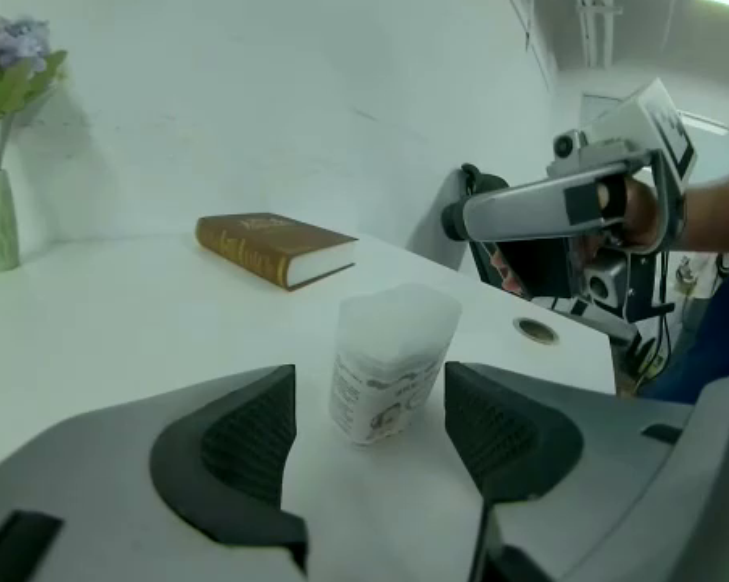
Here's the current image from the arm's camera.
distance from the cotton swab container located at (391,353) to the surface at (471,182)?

39.0 inches

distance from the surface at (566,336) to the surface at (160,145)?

27.7 inches

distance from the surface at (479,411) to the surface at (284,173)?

21.3 inches

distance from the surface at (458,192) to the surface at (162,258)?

42.4 inches

